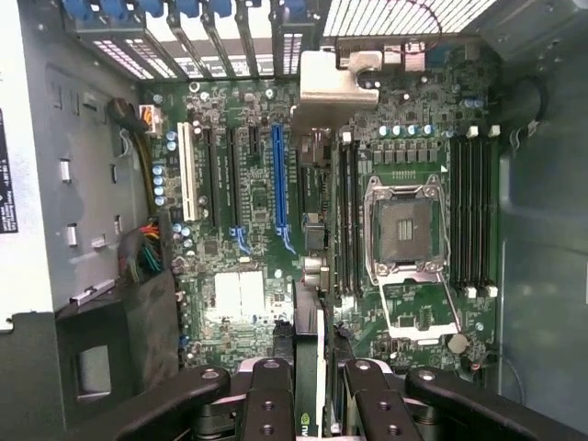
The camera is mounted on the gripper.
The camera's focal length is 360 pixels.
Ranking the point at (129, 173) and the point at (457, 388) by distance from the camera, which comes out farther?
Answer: point at (129, 173)
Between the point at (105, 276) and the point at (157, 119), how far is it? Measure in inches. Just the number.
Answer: 5
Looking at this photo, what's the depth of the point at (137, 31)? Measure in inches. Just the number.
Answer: 8
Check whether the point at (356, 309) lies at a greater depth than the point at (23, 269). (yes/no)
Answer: yes
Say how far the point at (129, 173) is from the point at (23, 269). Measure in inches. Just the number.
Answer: 5
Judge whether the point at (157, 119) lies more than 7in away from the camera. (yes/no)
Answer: yes
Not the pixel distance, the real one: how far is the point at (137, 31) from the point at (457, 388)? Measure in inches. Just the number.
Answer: 10
